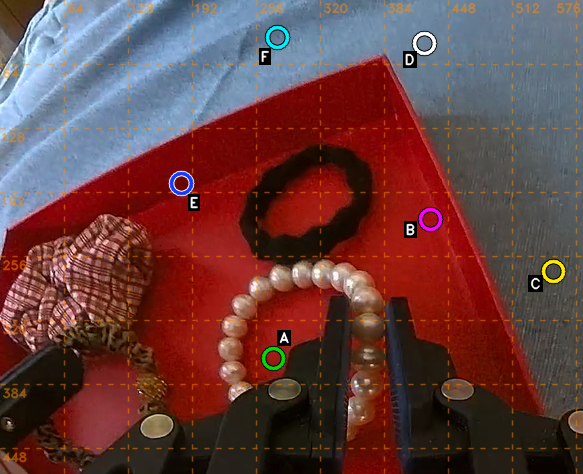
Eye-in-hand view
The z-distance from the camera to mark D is 20.1 centimeters.
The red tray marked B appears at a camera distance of 15.0 centimeters.
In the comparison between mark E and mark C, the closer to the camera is mark C.
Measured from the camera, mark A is 15.0 centimeters away.
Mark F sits 24.7 centimeters from the camera.
